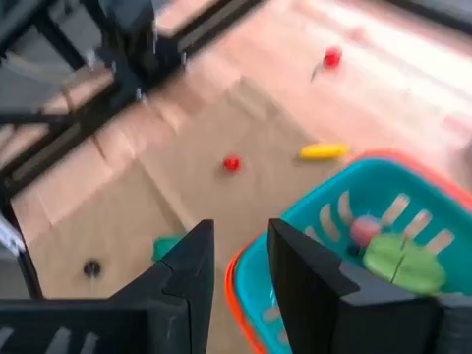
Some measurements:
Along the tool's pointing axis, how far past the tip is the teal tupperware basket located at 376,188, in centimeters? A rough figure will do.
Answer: 24 centimeters
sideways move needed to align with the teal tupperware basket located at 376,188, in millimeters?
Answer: 170 millimeters right
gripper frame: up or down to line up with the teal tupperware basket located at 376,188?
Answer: down
